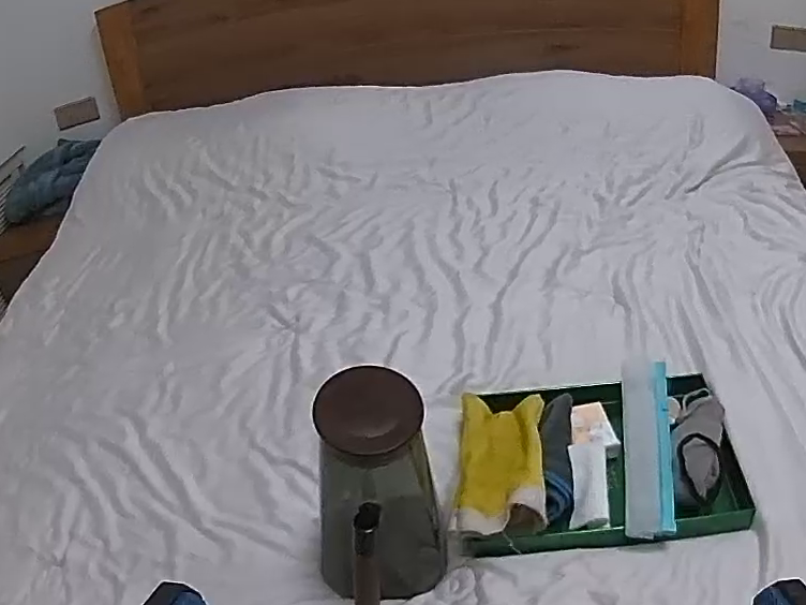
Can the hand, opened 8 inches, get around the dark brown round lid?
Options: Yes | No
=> Yes
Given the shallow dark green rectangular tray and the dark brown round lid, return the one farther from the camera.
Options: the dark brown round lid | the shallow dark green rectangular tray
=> the shallow dark green rectangular tray
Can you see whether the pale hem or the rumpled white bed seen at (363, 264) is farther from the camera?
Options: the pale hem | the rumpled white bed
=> the rumpled white bed
